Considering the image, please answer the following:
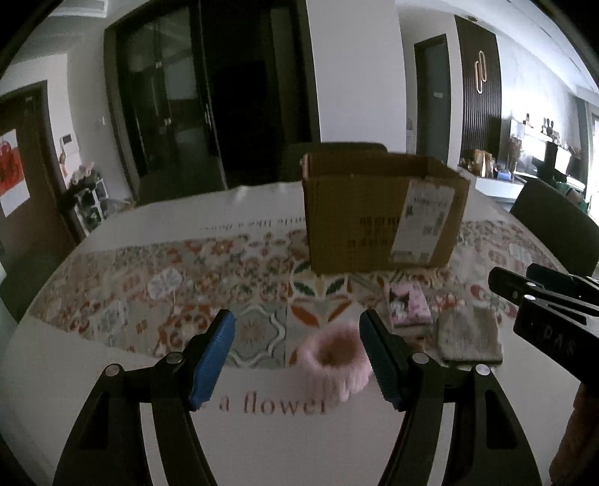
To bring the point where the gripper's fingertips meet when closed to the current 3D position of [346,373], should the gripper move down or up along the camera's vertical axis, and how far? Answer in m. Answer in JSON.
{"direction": "down", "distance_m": 0.065}

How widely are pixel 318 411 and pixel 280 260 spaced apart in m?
0.25

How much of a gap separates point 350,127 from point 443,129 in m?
2.05

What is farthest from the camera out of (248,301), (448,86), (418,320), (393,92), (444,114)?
(444,114)

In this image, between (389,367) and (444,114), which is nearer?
(389,367)

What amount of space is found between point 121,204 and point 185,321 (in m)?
1.78

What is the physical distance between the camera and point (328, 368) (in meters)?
0.18

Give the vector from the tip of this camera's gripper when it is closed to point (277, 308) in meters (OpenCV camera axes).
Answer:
(-0.025, 0.038, 0.173)

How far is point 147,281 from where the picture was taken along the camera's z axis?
1.225ft

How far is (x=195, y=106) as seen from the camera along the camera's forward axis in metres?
1.27

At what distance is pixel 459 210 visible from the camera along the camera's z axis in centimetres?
26.2

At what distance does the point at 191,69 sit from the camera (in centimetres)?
109.3

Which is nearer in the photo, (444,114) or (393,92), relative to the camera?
(393,92)

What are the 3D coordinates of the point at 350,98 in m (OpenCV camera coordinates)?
(0.333, -0.972, 1.164)

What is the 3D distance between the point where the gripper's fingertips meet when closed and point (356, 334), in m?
0.10

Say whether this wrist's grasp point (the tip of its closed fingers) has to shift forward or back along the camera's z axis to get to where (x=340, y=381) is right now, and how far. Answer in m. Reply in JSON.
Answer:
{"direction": "forward", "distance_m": 0.039}

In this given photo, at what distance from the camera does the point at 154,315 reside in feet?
1.00

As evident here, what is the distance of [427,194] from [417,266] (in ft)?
0.40

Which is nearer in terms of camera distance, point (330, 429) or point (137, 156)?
point (330, 429)

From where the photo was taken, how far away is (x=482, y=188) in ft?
5.80

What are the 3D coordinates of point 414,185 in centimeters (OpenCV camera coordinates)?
(14.5, -8.4, 24.9)

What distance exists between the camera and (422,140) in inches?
113.82

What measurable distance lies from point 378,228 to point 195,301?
0.940 feet

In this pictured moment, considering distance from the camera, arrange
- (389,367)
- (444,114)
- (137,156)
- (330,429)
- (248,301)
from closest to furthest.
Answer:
(389,367) < (330,429) < (248,301) < (137,156) < (444,114)

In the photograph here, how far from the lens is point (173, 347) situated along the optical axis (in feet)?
0.84

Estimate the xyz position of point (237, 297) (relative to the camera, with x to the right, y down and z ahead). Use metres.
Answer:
(-0.087, 0.064, 0.326)

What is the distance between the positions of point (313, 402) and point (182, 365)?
0.582 feet
